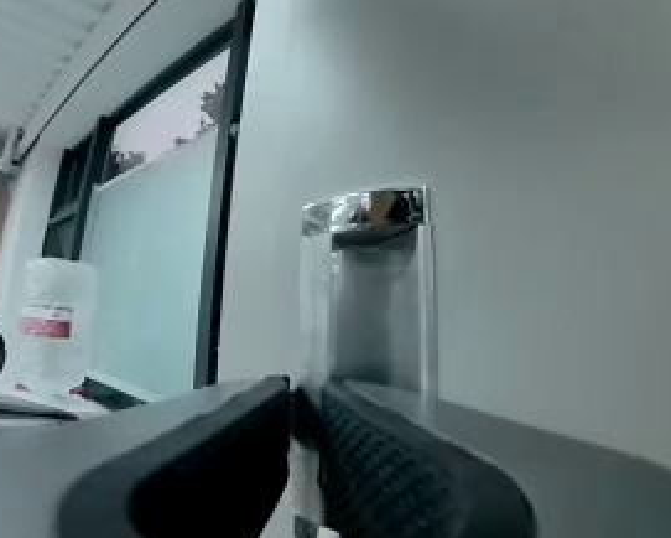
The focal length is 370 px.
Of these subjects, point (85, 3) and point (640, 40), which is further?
point (85, 3)

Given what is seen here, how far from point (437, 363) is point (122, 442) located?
0.081 meters

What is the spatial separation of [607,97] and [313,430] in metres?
0.122

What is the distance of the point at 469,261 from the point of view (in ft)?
0.342

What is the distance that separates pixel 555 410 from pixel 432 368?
35 mm

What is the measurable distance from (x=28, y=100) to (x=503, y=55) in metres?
3.843

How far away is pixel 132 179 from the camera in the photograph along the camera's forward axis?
78.68 inches

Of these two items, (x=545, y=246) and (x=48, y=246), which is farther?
(x=48, y=246)

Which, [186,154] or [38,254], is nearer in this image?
[186,154]

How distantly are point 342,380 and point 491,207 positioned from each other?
0.220 ft

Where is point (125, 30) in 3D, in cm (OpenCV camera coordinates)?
(-114.4, -124.6, 158.0)

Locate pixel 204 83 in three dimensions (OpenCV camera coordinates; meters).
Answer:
(-0.665, -0.921, 1.662)

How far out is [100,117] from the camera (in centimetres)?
239.5

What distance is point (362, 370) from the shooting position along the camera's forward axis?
11.4cm

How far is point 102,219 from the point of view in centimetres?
220.9

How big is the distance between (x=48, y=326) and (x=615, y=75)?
54.94 inches

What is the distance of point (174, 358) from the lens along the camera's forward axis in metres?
1.478

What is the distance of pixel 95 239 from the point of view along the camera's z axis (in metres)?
2.234

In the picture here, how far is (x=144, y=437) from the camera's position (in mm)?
76

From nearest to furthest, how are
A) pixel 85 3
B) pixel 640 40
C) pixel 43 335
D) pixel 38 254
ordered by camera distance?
pixel 640 40 → pixel 43 335 → pixel 85 3 → pixel 38 254

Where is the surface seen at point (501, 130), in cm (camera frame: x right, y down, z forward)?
(4.8, -3.8, 9.8)

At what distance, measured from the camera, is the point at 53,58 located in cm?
200.2

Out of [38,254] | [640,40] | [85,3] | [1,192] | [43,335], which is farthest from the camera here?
[1,192]
